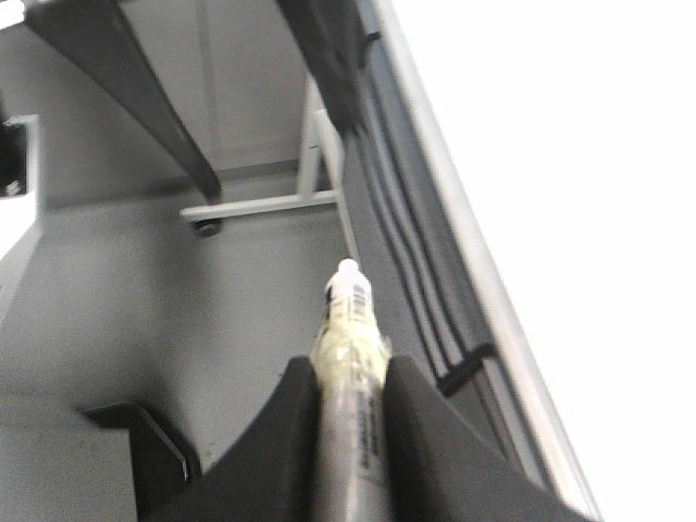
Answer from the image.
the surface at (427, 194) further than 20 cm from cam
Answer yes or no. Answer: yes
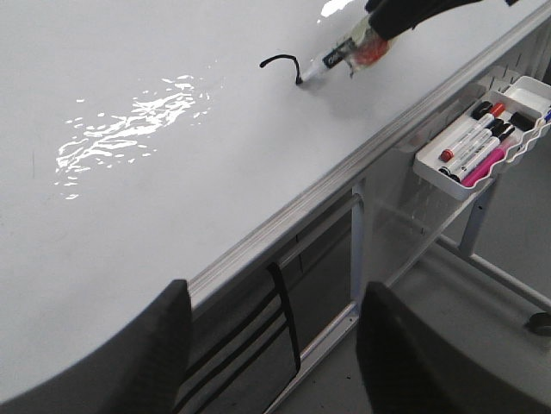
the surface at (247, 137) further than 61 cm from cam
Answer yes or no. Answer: no
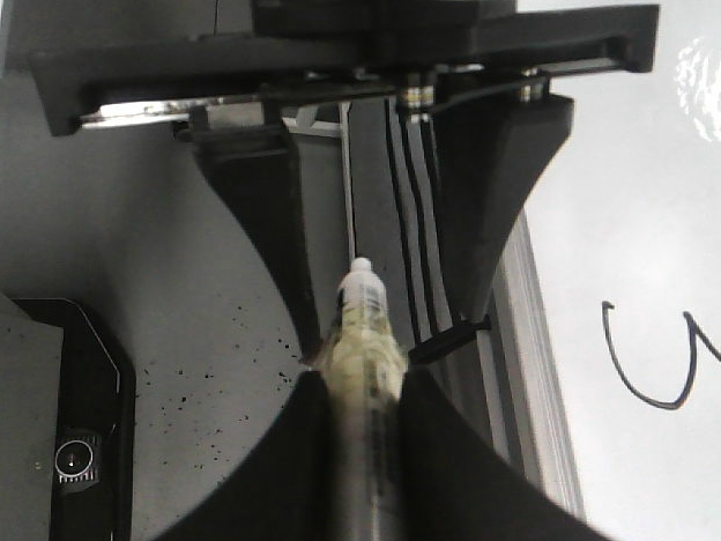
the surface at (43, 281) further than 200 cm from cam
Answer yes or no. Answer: no
